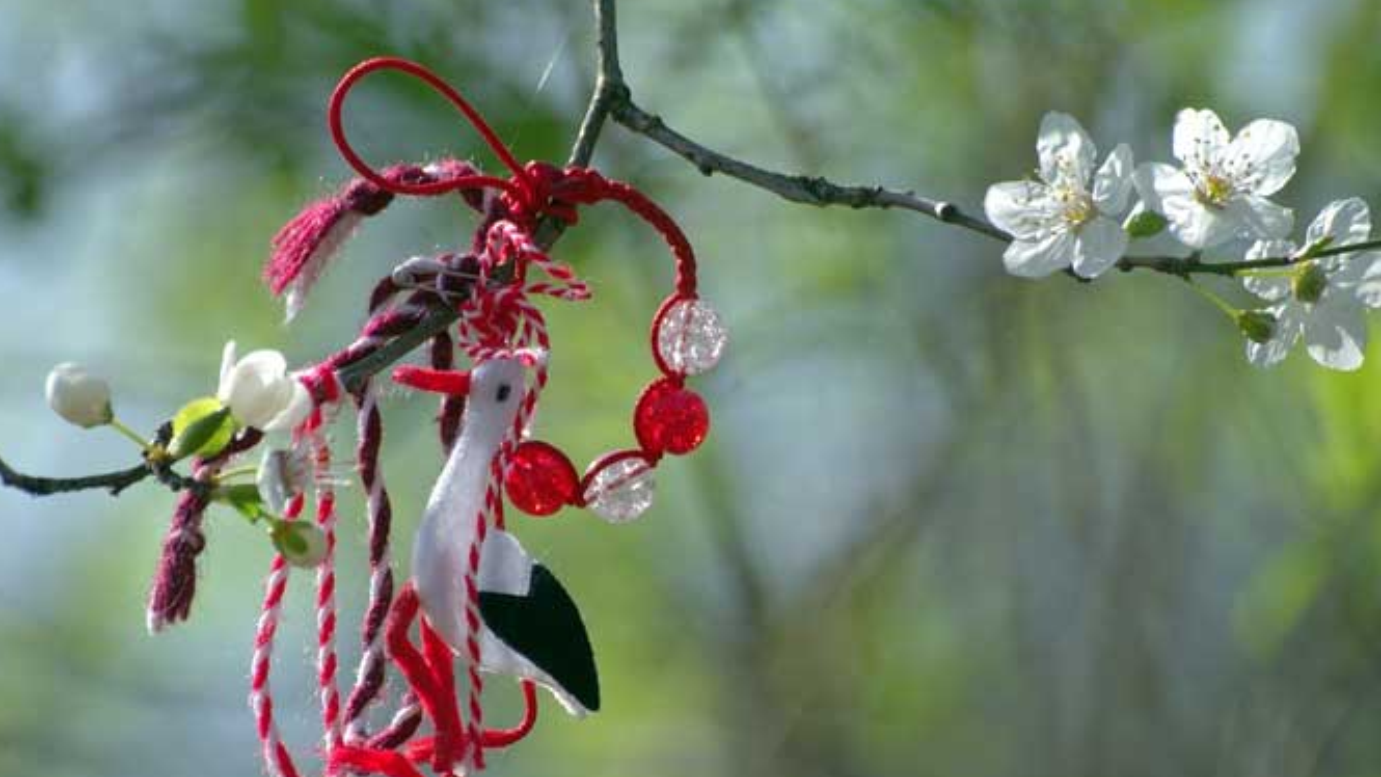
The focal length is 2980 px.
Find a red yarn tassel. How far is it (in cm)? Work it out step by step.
Pixel: (341, 223)
Opposite edges: (264, 277), (464, 161)
Size in the image = √((464 - 264)² + (277 - 161)²) = 231 px
Actual size ≈ 2.8 cm
Distance from the camera = focal length × actual size / size in the image = 2980 × 2.8 / 231 = 36.1 cm
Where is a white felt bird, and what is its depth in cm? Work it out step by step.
Pixel: (503, 568)
Opposite edges: (474, 372), (565, 709)
Size in the image = √((565 - 474)² + (709 - 372)²) = 349 px
Actual size ≈ 4.1 cm
Distance from the camera = focal length × actual size / size in the image = 2980 × 4.1 / 349 = 35.0 cm
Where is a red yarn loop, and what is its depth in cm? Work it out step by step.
Pixel: (445, 94)
Opposite edges: (333, 92), (520, 181)
Size in the image = √((520 - 333)² + (181 - 92)²) = 207 px
Actual size ≈ 2.4 cm
Distance from the camera = focal length × actual size / size in the image = 2980 × 2.4 / 207 = 34.6 cm
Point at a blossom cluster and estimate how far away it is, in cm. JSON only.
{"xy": [1205, 221], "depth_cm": 34.6}
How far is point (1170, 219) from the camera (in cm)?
35.1
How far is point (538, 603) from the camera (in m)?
0.351
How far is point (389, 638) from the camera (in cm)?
34.8
